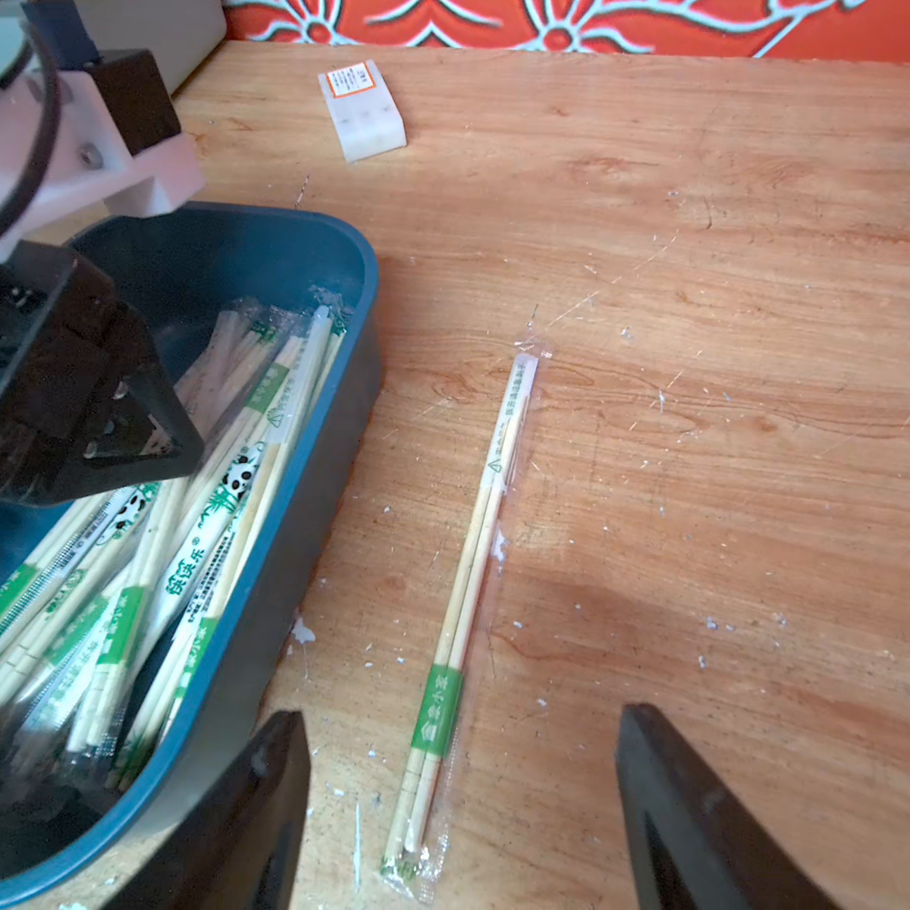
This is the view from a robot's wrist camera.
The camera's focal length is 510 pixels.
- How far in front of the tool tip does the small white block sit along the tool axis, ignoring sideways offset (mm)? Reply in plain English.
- 394 millimeters forward.
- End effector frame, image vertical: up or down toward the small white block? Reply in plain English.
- Shift up, then it points at the small white block.
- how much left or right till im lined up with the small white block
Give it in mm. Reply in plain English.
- From here, 84 millimeters left.
